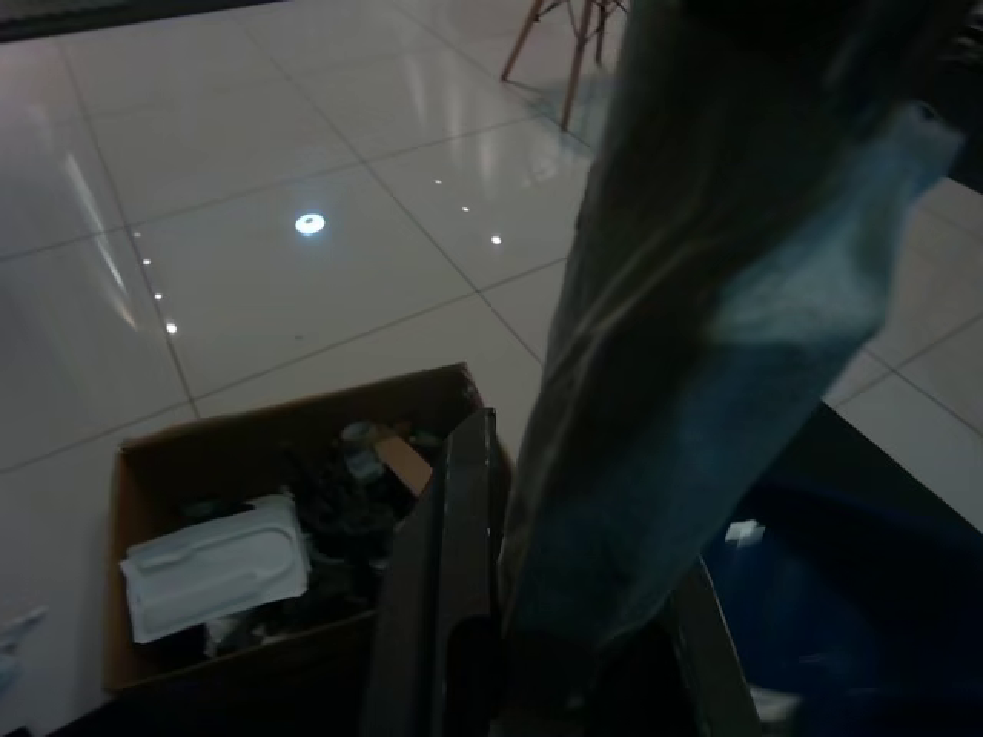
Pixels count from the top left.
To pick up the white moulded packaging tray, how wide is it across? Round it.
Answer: The width across the white moulded packaging tray works out to 4 inches.
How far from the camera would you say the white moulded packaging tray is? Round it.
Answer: The white moulded packaging tray lies at roughly 27 inches from the camera.
